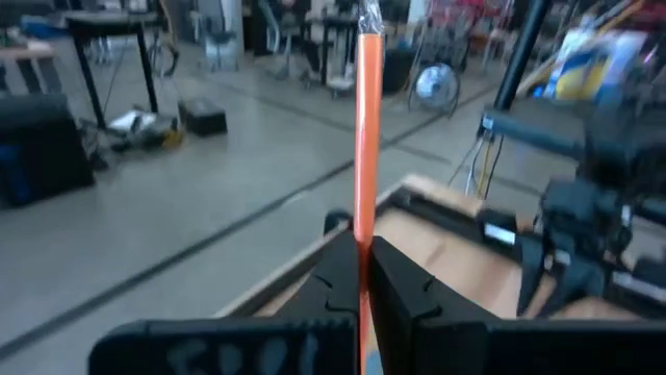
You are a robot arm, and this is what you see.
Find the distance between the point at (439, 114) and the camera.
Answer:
I'd say 3.870 meters.
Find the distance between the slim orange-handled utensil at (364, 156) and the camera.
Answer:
I'd say 0.092 meters.
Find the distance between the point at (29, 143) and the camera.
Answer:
I'd say 1.840 meters.
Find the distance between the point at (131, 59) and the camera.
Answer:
I'd say 4.425 meters.
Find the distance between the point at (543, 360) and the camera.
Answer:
I'd say 0.037 meters.
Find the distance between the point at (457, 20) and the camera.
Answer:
I'd say 4.721 meters.
